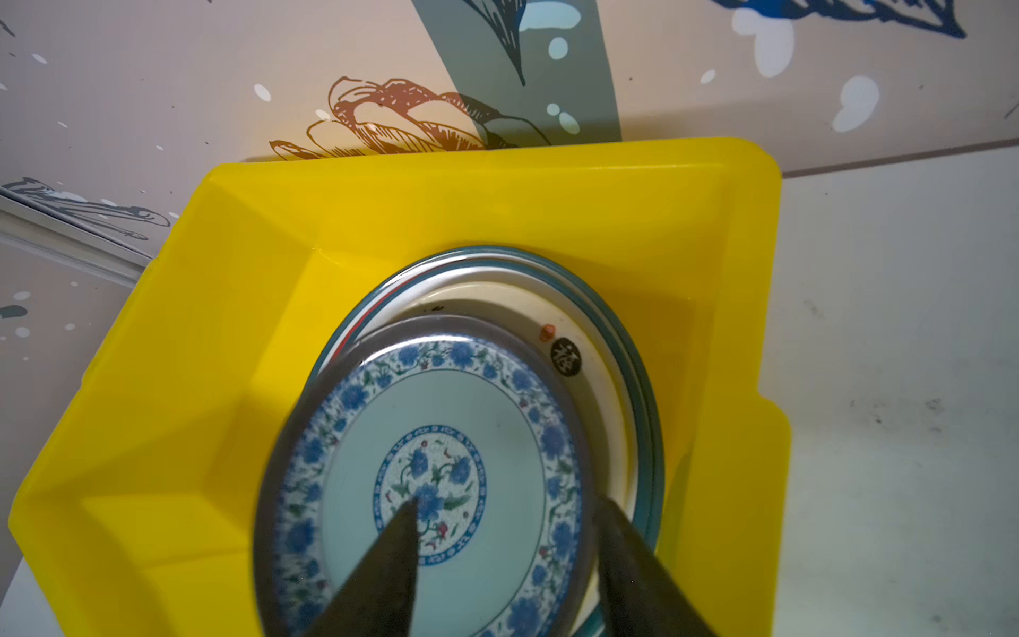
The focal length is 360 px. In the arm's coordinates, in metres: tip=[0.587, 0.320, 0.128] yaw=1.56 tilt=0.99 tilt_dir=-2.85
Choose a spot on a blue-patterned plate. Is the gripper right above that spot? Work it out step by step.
Blue-patterned plate: pixel (425, 484)
Going straight down, the gripper lands at: (564, 511)
Error right in the image ≈ -0.067 m
Error up in the image ≈ 0.010 m
Image right, in the arm's axes = (cos(yaw), sin(yaw)) = (cos(1.56), sin(1.56)) = (0.011, 1.000)
Image up, in the arm's axes = (-sin(yaw), cos(yaw)) = (-1.000, 0.011)
Move = error right × image right + error up × image up = -0.067 × (0.011, 1.000) + 0.010 × (-1.000, 0.011) = (-0.011, -0.067) m
Target = tip + move = (0.587, 0.320) + (-0.011, -0.067) = (0.576, 0.253) m
Length of the move = √((-0.011)² + (-0.067)²) = 0.068 m
Lined up (within 0.02 m)? 0.068 ≥ 0.02, so no
